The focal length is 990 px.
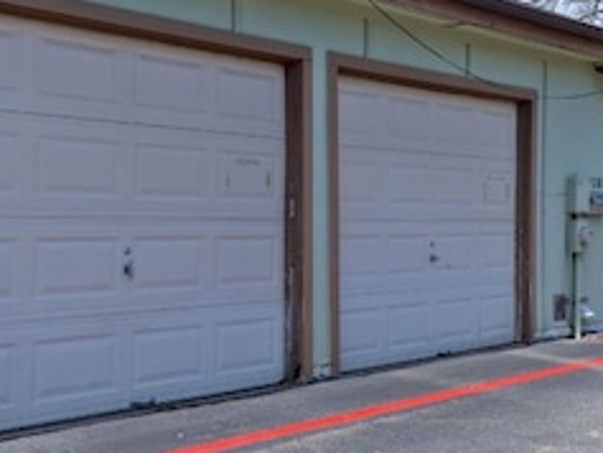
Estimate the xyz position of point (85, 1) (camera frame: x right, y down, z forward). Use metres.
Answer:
(-1.32, -1.40, 6.33)

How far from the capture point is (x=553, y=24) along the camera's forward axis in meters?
9.12

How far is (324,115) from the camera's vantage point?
7747mm

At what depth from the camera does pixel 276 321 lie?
7642mm

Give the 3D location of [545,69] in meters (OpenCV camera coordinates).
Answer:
(2.48, -1.59, 9.83)

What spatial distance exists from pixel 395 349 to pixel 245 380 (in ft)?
5.50

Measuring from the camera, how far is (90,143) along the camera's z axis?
652 centimetres

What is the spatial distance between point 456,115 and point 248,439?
4215mm

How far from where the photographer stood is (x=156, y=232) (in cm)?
691

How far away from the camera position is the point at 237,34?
7.16 m

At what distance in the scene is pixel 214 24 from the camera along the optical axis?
7022 millimetres

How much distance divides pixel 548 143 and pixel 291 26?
11.8ft

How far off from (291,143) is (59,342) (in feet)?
7.47

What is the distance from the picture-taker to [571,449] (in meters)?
5.65

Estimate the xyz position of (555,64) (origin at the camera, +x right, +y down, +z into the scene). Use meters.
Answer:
(2.62, -1.67, 9.94)

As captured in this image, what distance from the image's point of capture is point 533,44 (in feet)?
30.9
